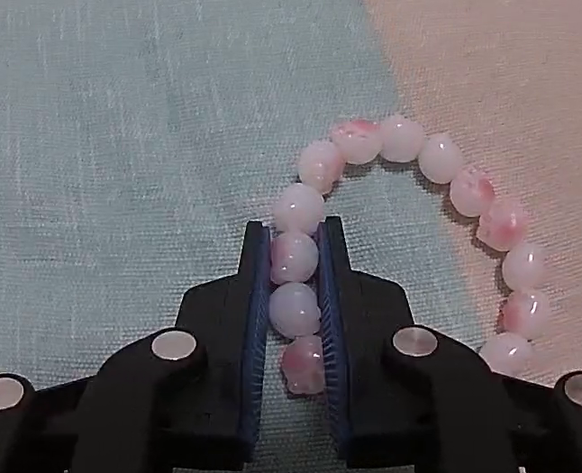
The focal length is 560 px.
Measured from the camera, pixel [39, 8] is 15cm away.
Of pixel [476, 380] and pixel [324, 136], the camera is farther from pixel [324, 136].
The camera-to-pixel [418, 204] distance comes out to 13cm.
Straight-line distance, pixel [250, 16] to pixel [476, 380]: 12cm.
